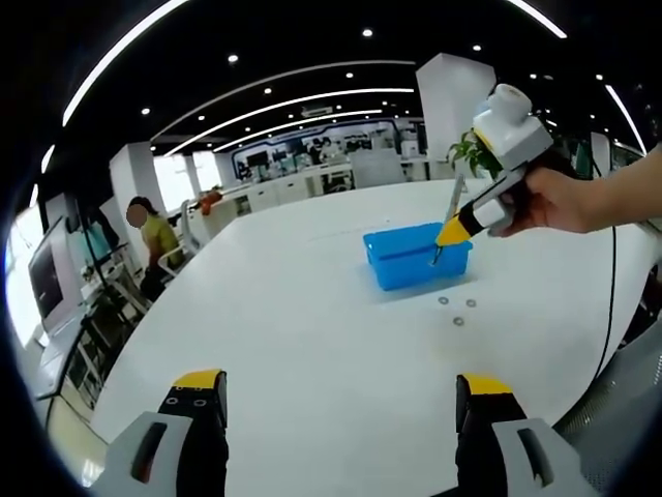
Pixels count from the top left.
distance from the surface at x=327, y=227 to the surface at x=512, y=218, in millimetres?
532 mm.
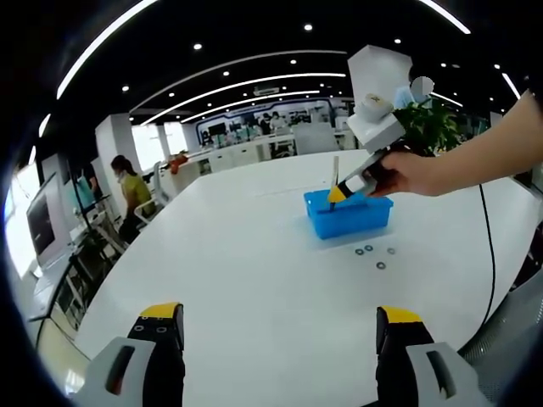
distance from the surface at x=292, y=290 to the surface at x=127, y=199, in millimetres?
1876 mm.
